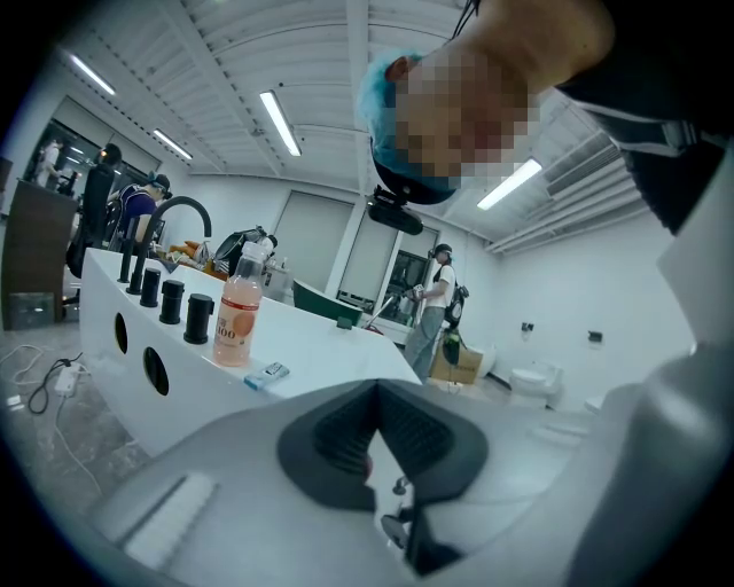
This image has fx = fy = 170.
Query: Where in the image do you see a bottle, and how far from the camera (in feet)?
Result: column 235, row 317, 0.7 feet
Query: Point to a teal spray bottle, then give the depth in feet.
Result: not in view
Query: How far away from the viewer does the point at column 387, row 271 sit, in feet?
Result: 10.6
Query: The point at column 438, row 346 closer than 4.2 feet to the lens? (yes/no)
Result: no
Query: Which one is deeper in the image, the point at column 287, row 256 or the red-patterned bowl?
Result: no red-patterned bowl in this image
